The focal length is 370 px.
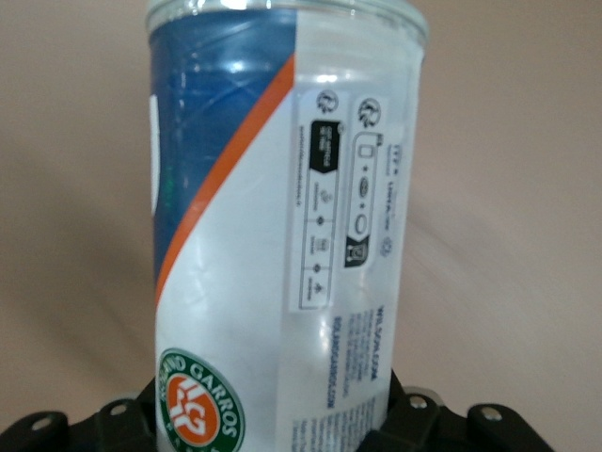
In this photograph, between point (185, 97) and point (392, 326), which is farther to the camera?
point (392, 326)

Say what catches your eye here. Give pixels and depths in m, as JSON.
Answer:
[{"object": "can", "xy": [283, 217], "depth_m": 0.076}]

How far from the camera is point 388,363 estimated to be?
0.330ft

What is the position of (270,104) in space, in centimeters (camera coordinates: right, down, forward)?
(-0.7, -2.5, 7.5)

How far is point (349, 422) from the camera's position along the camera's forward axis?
3.58 inches

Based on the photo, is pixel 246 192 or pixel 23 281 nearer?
pixel 246 192

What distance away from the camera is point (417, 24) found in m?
0.180

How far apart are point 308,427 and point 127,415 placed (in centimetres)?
5.7

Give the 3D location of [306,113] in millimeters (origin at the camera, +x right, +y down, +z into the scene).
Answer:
(1, -24, 75)

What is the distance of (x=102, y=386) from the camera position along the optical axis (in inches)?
11.39

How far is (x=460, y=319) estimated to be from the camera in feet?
0.803

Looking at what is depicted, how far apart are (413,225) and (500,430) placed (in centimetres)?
16.0

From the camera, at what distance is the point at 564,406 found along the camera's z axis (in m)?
0.240

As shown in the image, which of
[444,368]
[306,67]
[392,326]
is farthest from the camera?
[444,368]

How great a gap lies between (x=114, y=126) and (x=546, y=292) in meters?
0.322

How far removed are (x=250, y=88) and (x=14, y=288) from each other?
1.054 feet

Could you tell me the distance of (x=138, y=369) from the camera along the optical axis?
28.3 centimetres

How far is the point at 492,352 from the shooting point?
24.4 cm
